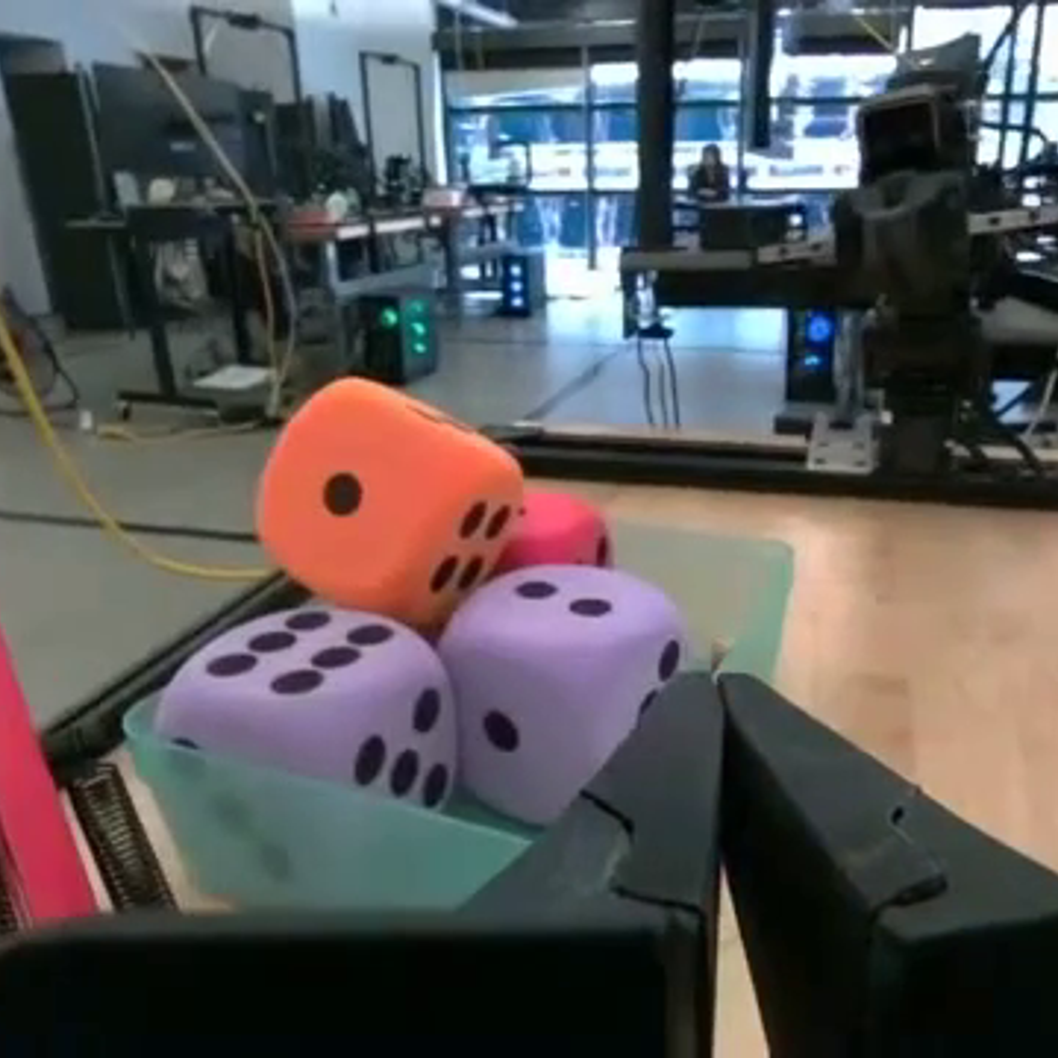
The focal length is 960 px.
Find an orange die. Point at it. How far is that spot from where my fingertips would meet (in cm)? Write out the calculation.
Where the fingertips would meet: pixel (713, 706), depth ≈ 11.0 cm
Orange die: pixel (389, 501), depth ≈ 35.7 cm
Forward = object depth - fingertip depth = 35.7 - 11.0 = 24.7 cm
Right of the fingertips ≈ -9.8 cm
Down from the fingertips ≈ -3.4 cm
Distance = sqrt(forward^2 + right^2 + down^2) = sqrt(24.7^2 + (-9.8)^2 + (-3.4)^2) = 26.8 cm
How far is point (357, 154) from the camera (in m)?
4.64
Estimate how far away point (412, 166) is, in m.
4.86
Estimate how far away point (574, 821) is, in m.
0.07
